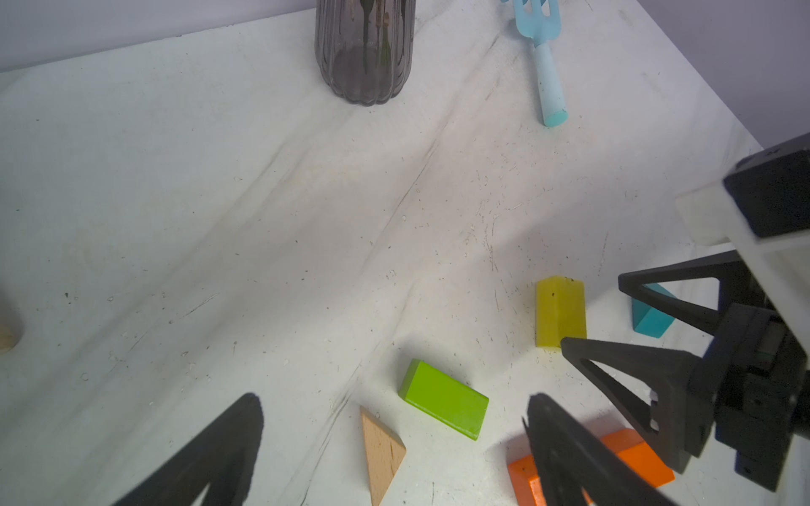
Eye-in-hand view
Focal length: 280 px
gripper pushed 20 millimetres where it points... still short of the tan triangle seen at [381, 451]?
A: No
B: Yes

B

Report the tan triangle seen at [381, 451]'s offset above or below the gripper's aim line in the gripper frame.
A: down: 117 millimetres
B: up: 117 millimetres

A

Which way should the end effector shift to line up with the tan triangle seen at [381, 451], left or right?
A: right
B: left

B

